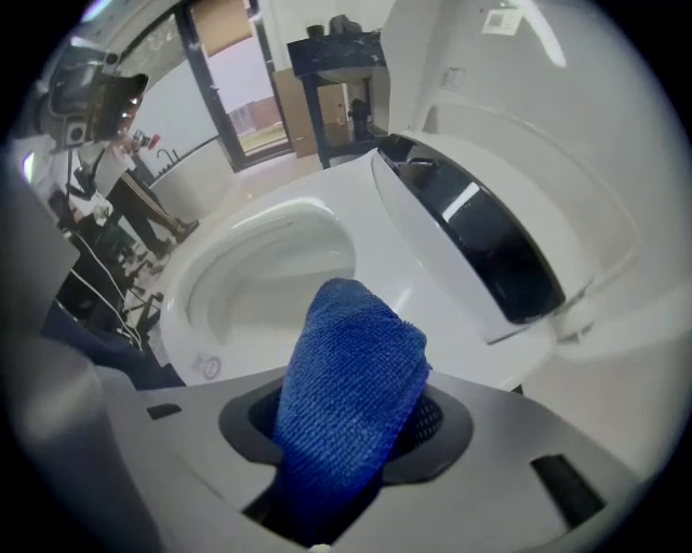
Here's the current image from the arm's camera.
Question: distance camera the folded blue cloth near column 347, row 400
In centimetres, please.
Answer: 5.2 cm

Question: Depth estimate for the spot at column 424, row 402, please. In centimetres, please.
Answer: 5.9 cm

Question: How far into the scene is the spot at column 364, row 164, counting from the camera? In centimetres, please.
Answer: 23.9 cm

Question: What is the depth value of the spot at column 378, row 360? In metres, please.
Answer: 0.060 m

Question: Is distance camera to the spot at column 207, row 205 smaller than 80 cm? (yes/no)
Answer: no

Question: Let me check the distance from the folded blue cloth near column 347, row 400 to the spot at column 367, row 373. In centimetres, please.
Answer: 1.3 cm

